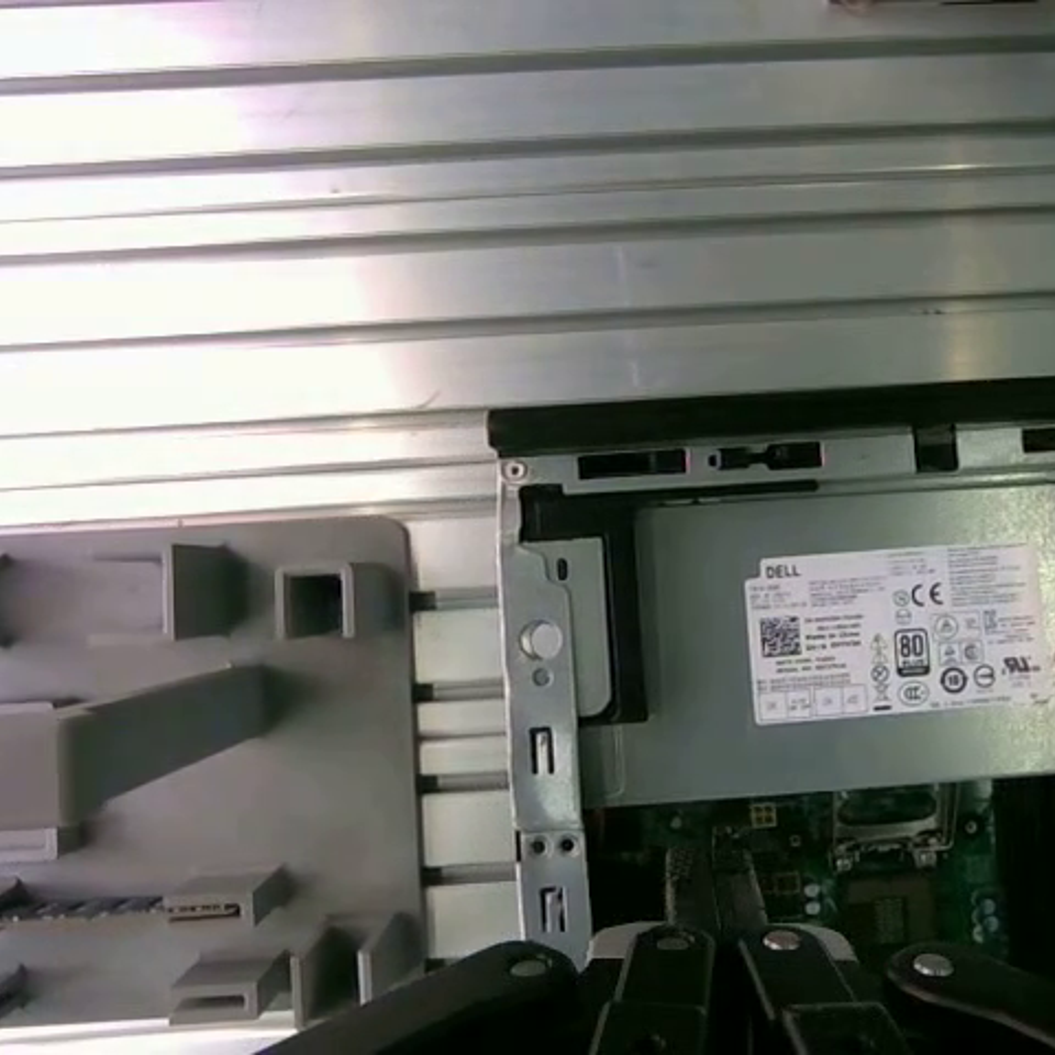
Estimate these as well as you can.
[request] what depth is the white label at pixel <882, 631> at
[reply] Estimated at 22.5 centimeters.
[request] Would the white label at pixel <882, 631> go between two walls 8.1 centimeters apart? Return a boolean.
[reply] true
